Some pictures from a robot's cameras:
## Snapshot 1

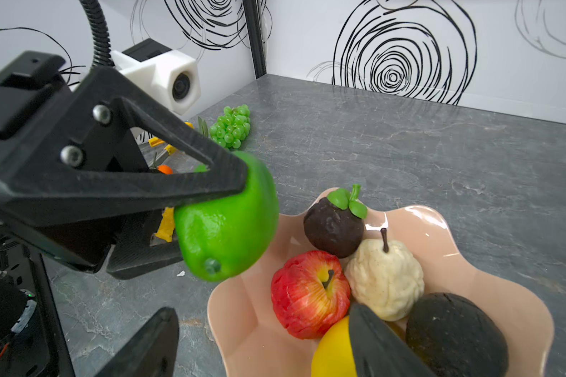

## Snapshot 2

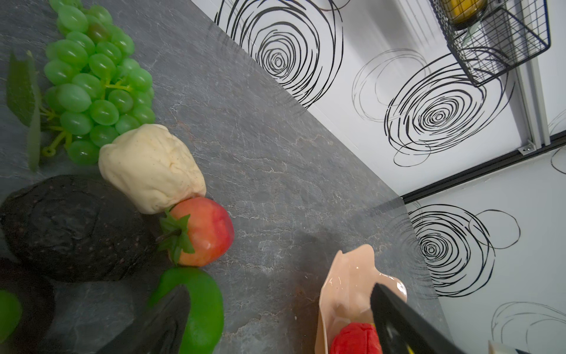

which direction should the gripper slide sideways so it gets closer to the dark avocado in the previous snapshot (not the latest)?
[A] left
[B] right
[B] right
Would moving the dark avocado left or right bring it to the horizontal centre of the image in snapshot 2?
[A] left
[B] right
[B] right
